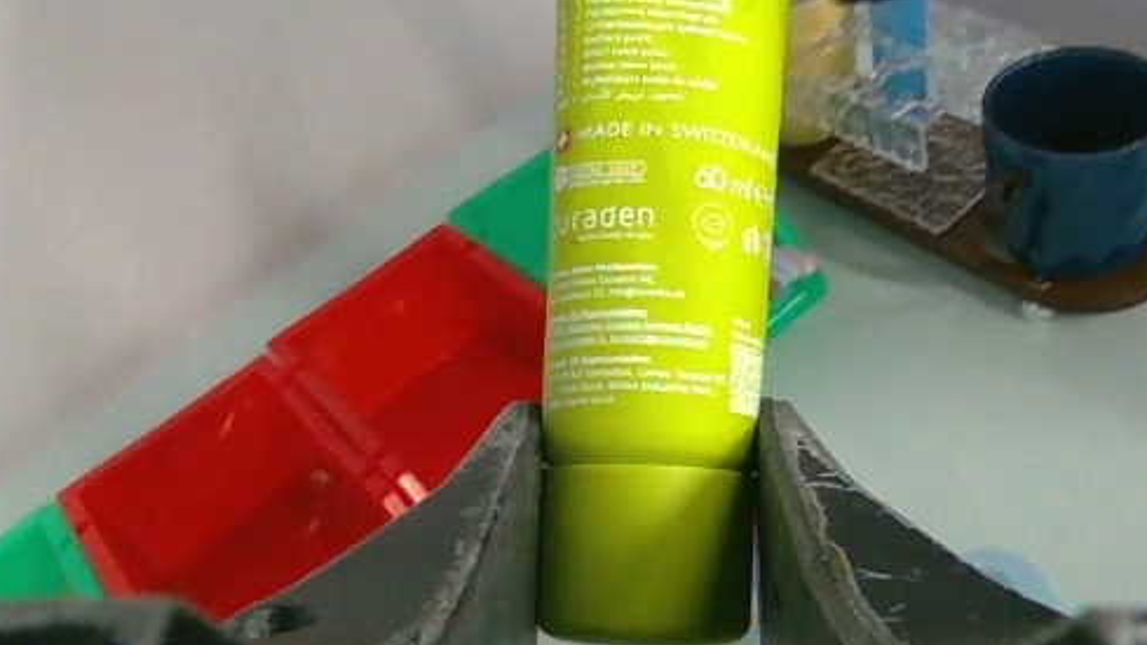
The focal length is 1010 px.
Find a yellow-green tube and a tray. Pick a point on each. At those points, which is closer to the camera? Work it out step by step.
Yellow-green tube: pixel (681, 90), depth ≈ 13.8 cm
Tray: pixel (1131, 273), depth ≈ 50.8 cm
Comparison: 13.8 < 50.8
Closer to the camera: yellow-green tube
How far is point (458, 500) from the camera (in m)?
0.10
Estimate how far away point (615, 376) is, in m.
0.13
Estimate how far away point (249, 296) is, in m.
0.72
